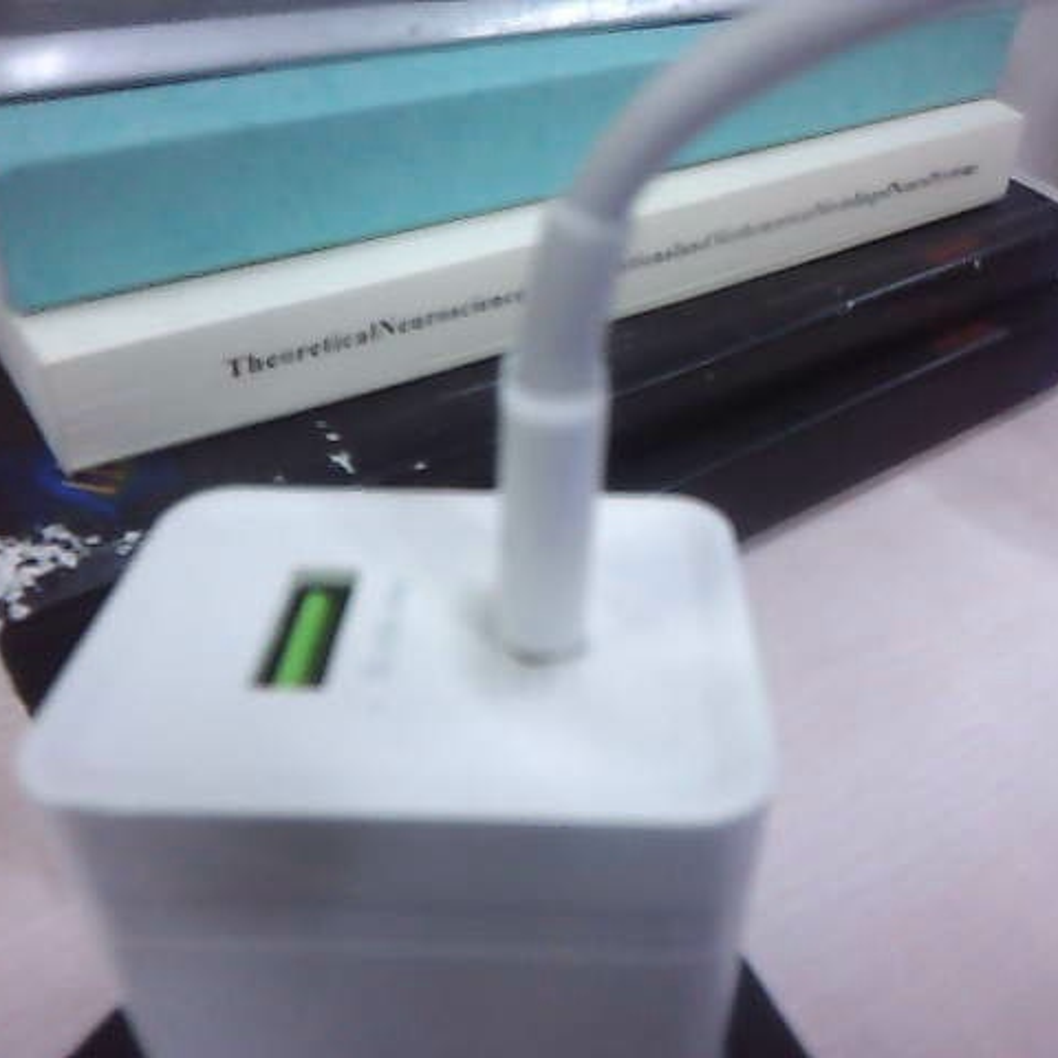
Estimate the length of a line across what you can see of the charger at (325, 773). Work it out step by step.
Real size ≈ 4.7 cm
Edges: (20, 773), (772, 773)
Size in pixels = 772 - 20 = 752 px
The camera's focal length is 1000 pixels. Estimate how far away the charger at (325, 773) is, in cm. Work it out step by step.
Distance from the camera = focal length · real size / size in pixels = 1000 · 4.7 / 752 = 6.2 cm
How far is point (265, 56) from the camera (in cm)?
15.8
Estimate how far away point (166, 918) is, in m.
0.066
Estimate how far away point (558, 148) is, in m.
0.193
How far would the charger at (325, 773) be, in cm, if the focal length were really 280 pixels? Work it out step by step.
Distance from the camera = focal length · real size / size in pixels = 280 · 4.7 / 752 = 1.8 cm
